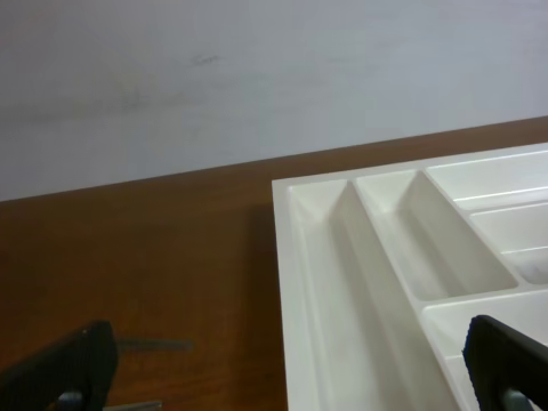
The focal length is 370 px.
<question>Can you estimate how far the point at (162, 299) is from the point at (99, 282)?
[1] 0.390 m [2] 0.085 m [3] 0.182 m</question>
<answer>[2] 0.085 m</answer>
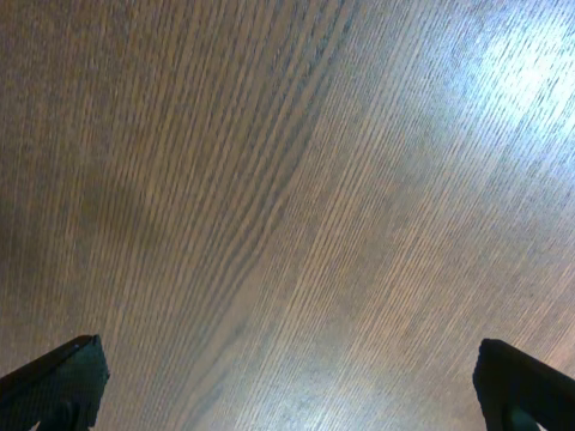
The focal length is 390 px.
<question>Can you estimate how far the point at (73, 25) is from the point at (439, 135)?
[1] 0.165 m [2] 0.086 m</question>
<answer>[1] 0.165 m</answer>
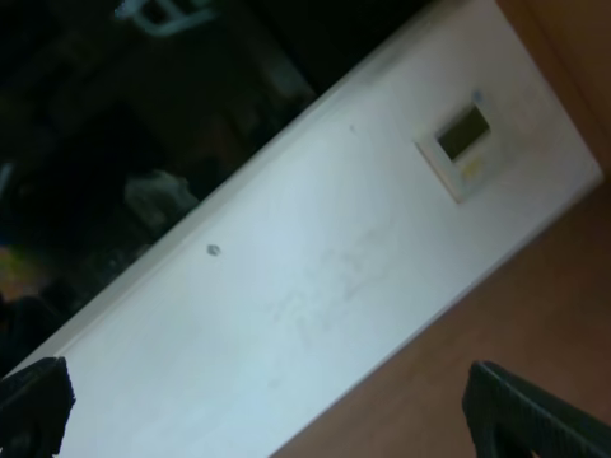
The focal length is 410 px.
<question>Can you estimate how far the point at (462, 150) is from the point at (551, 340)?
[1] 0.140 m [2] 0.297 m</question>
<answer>[2] 0.297 m</answer>
